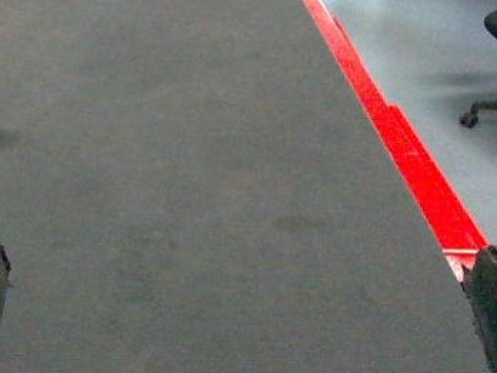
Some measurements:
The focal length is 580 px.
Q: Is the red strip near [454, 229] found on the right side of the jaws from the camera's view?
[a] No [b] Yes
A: [b] Yes
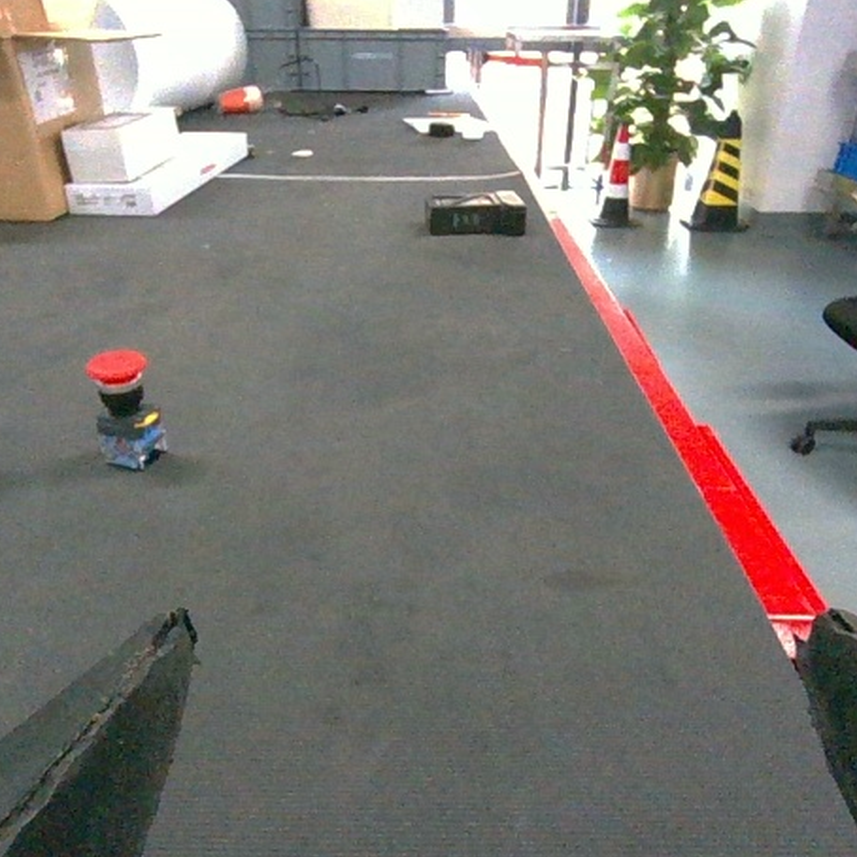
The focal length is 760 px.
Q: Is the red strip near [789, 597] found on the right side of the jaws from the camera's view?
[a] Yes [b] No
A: [a] Yes
